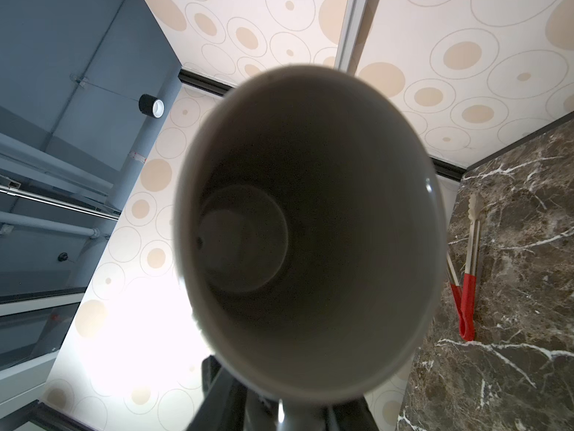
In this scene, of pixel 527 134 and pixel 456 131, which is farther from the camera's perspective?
pixel 456 131

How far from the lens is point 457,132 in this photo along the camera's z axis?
63.5 cm

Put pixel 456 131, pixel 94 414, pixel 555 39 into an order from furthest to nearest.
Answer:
1. pixel 94 414
2. pixel 456 131
3. pixel 555 39

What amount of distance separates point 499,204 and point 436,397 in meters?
0.398

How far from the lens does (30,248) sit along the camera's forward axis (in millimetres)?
2286

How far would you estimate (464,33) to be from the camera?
42.5 cm

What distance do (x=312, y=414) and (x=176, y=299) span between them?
29.95 inches

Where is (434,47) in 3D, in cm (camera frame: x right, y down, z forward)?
(27.3, -29.1, 46.5)

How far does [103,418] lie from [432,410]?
847mm

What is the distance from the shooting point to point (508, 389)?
0.385m

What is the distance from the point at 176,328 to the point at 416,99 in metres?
0.854

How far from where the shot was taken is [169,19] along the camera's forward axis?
65.5cm

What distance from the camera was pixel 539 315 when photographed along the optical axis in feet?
1.243

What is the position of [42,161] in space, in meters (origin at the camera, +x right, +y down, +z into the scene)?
(-1.978, -0.408, 1.945)

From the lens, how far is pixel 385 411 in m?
0.668

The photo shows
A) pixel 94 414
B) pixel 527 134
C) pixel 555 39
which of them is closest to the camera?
pixel 555 39

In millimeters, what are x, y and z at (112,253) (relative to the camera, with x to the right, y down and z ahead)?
(-542, 111, 752)

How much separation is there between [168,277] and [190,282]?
31.01 inches

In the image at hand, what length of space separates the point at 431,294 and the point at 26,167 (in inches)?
108.31

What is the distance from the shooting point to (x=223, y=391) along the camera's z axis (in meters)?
0.069

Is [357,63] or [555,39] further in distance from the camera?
[357,63]

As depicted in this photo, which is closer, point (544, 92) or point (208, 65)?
point (544, 92)

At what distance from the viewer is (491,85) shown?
48.8 centimetres
